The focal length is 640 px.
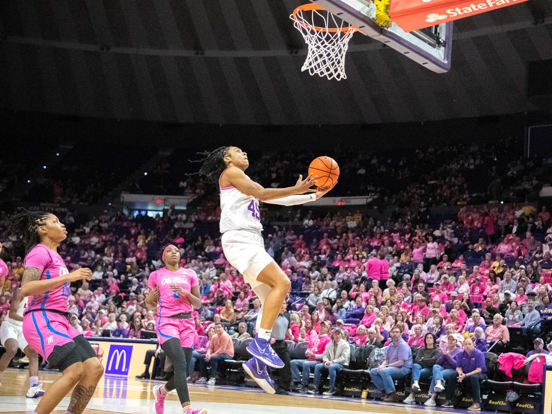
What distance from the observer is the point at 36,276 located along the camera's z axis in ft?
16.5

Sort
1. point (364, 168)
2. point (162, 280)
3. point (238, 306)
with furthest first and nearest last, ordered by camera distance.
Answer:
1. point (364, 168)
2. point (238, 306)
3. point (162, 280)

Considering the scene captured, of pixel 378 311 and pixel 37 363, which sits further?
pixel 378 311

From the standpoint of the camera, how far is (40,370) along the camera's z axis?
559 inches

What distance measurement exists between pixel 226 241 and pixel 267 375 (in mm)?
1185

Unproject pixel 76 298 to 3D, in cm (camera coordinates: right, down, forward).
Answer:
(-538, 246, 1736)

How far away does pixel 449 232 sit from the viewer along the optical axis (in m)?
18.2

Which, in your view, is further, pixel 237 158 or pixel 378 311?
pixel 378 311

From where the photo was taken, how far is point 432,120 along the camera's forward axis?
83.8ft

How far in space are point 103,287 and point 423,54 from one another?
48.7 feet

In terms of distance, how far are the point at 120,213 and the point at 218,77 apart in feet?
21.9

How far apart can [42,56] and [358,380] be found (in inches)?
794

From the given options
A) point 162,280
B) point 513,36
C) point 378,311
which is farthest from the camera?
point 513,36

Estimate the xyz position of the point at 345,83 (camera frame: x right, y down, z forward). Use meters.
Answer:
(2.71, -4.83, 25.07)

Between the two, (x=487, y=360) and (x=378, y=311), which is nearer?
(x=487, y=360)

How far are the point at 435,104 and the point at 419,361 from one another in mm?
15886

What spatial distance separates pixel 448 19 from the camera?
654cm

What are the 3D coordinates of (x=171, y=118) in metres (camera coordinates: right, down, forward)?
(-4.62, -3.90, 28.45)

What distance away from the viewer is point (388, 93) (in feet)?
81.6

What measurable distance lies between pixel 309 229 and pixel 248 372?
1710 centimetres

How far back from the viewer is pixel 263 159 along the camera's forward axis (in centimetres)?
2740

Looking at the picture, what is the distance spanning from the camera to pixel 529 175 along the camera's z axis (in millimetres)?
21001

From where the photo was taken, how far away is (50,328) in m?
5.07
